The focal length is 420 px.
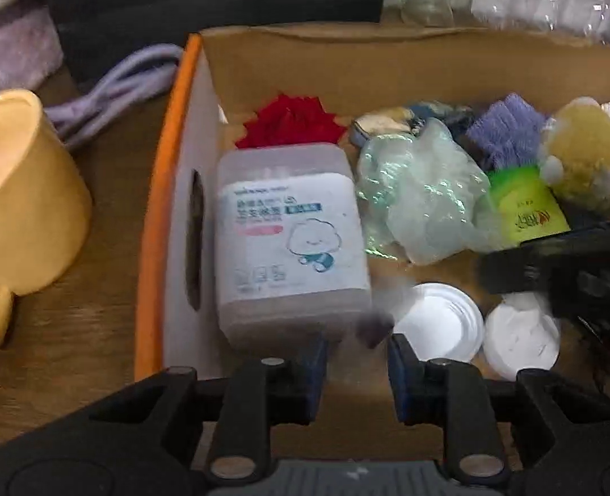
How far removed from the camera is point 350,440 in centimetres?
16.7

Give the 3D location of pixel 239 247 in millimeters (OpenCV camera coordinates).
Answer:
(-27, 0, 172)

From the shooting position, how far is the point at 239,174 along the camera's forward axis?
0.188 metres

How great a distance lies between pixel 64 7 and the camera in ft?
0.809

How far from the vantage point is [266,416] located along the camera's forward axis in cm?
7.9

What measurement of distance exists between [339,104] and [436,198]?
11.4cm

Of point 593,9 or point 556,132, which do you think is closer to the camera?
point 556,132

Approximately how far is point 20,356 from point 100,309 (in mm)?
60

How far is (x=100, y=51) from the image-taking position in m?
0.283

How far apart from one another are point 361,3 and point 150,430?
294 mm

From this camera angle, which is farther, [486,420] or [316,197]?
[316,197]

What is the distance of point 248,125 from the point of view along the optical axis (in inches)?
9.01

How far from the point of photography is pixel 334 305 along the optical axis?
0.525 ft

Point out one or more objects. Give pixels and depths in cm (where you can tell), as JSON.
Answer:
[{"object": "red cloth", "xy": [290, 122], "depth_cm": 21.9}, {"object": "clear green bag", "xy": [417, 188]}, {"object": "wipes tub", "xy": [290, 245], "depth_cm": 17.0}, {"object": "lilac cable", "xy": [116, 85]}, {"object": "green packet", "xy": [528, 211], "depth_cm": 19.7}, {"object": "orange-edged cardboard box", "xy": [156, 211], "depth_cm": 14.8}]

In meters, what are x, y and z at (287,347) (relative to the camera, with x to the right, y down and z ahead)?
(-0.008, 0.042, 0.175)

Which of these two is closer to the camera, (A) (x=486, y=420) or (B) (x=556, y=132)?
(A) (x=486, y=420)

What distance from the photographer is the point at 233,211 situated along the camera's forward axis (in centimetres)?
18.0

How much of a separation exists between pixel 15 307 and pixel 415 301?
224 mm
